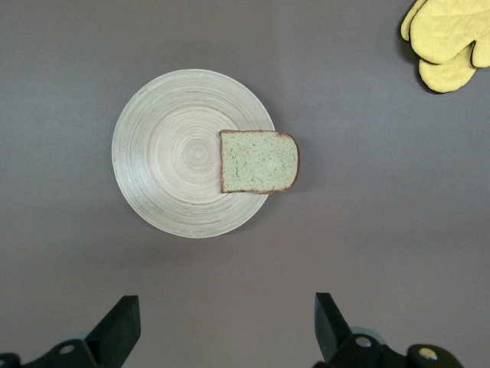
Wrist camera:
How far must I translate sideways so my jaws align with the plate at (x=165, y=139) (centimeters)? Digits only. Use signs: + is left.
14.5
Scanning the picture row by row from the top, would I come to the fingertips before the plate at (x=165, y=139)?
no
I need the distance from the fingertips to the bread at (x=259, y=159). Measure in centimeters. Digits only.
37.5
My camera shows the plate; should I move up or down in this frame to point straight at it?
up
